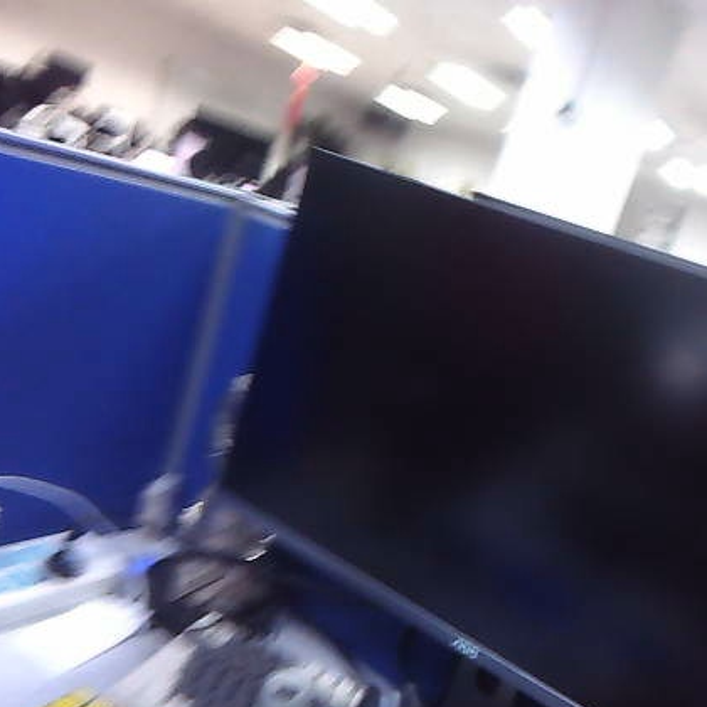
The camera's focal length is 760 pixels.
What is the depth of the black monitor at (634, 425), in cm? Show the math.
True span: about 34.7 cm
Edges: (550, 687), (686, 264)
Span in pixels = sqrt((686 - 550)^2 + (687 - 264)^2) = 444 px
Depth = focal length * true span / span in pixels = 760 * 34.7 / 444 = 59.4 cm
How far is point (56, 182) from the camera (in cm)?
76.2
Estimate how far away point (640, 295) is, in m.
0.57
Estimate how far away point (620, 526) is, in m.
0.59
